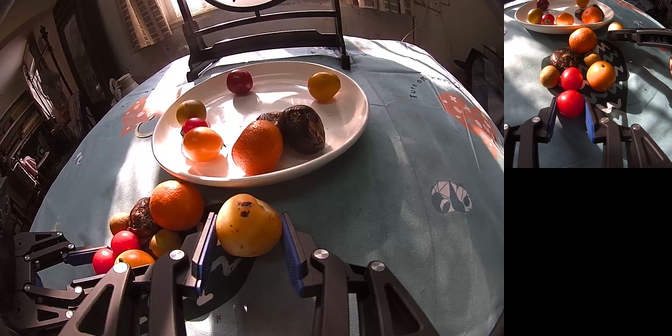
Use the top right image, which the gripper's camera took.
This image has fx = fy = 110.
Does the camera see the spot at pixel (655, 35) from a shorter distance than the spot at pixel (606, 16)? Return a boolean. true
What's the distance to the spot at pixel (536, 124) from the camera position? 7.0 cm
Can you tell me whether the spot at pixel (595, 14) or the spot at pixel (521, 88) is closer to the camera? the spot at pixel (521, 88)
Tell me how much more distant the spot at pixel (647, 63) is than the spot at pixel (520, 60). 5.0 cm
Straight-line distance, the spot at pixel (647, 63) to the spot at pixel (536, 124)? 21.4 cm
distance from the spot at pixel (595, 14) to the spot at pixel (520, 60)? 16.5 cm
